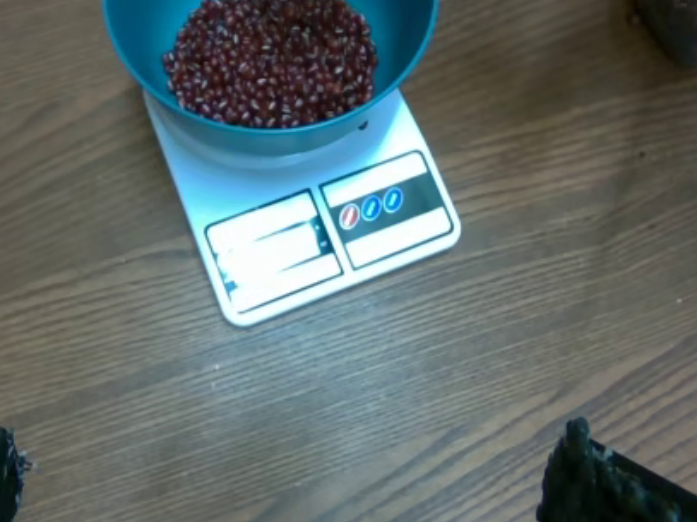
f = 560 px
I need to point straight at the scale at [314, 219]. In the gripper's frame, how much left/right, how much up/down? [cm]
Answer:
right: 1.3, down: 5.0
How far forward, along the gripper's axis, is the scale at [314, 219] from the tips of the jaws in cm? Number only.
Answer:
23.7
